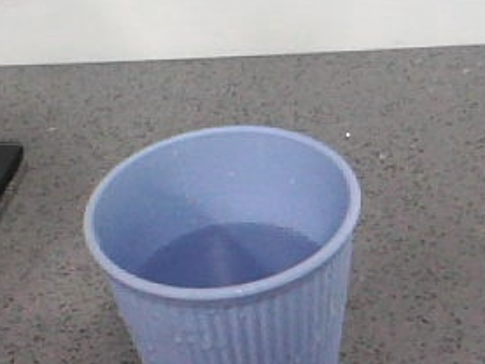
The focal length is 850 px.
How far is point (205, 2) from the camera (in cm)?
53.1
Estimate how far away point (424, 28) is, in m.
0.52
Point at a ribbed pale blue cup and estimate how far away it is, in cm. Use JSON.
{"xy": [217, 230], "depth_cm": 30.2}
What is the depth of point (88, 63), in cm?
56.1
